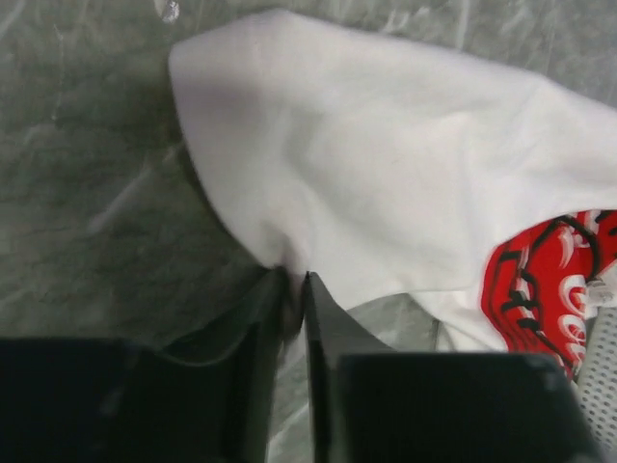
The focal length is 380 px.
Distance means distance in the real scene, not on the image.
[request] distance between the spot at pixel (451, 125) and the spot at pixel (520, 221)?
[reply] 9.3 centimetres
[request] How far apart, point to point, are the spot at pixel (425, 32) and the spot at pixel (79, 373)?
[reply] 19.2 centimetres
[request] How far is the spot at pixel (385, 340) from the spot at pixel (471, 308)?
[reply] 5.9 centimetres
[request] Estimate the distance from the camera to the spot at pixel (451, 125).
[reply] 16.4 centimetres
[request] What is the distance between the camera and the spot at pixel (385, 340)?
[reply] 21.2 centimetres
